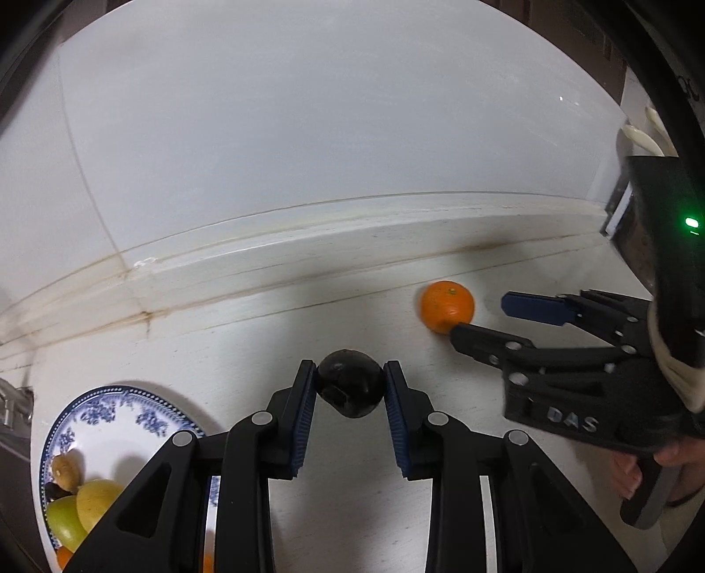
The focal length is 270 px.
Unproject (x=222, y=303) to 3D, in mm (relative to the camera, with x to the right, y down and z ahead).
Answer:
(-106, 4, 209)

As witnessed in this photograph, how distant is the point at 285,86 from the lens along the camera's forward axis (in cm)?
12.2

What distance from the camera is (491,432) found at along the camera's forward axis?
0.147 metres

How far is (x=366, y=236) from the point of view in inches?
8.52

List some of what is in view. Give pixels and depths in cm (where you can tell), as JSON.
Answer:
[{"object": "orange", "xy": [447, 306], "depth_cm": 18.0}, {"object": "dark round fruit", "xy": [350, 390], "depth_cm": 10.5}, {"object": "metal pot", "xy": [635, 247]}, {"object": "blue-and-white plate", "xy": [110, 419]}]

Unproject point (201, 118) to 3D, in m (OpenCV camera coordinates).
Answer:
(-0.089, -0.109, 0.118)

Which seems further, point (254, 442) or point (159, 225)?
point (159, 225)

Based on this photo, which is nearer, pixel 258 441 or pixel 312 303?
pixel 258 441

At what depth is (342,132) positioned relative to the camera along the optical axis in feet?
0.515

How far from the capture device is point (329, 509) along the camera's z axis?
0.387ft

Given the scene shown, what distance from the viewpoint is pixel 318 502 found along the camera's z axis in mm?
120

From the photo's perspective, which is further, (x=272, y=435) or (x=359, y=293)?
(x=359, y=293)

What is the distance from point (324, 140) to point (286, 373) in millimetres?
158

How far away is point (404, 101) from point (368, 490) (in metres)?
0.248

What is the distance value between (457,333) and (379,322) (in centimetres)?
6.7

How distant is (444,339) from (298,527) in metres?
0.164

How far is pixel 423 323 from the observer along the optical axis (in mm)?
205

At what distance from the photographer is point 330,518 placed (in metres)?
0.114
